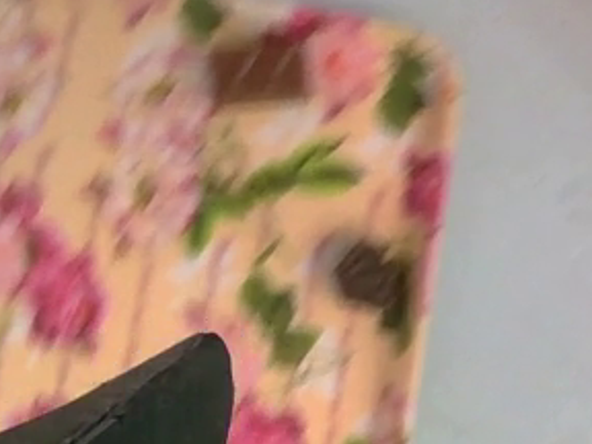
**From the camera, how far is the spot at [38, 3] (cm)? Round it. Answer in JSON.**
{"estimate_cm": 34}

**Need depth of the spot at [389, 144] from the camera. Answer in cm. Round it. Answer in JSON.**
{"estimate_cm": 33}

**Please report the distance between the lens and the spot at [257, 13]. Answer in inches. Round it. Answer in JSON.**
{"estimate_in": 13}

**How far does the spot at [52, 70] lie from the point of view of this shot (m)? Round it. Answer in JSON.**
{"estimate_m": 0.34}

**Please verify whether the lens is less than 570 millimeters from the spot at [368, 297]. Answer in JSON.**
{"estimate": true}

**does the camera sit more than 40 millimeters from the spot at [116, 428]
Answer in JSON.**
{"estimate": true}

